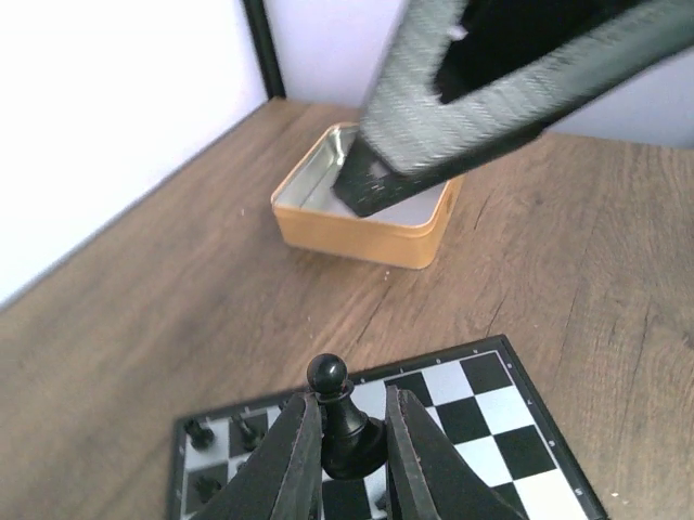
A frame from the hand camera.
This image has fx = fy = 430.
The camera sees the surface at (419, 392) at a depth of 32.9 centimeters.
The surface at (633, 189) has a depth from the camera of 48.7 centimeters.
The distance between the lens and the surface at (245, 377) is 37.9 centimeters.
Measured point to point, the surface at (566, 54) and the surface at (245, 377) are 35.8 centimeters apart.
